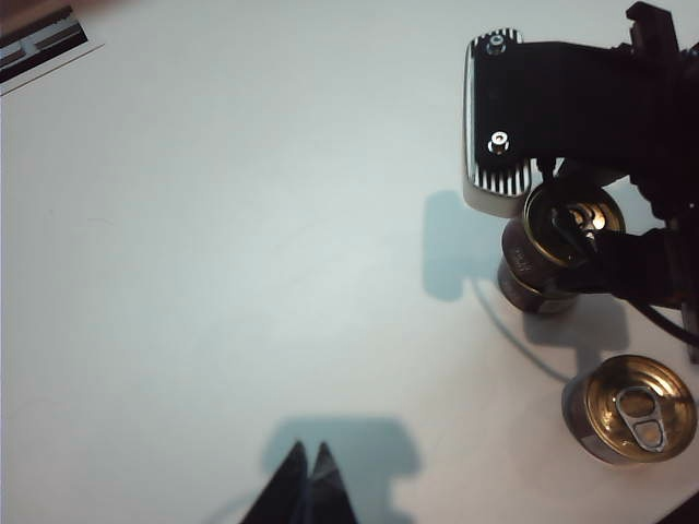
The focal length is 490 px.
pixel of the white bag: not visible
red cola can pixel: no red cola can in view
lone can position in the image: (635, 411)
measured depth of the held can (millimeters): 262
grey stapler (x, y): grey stapler not visible
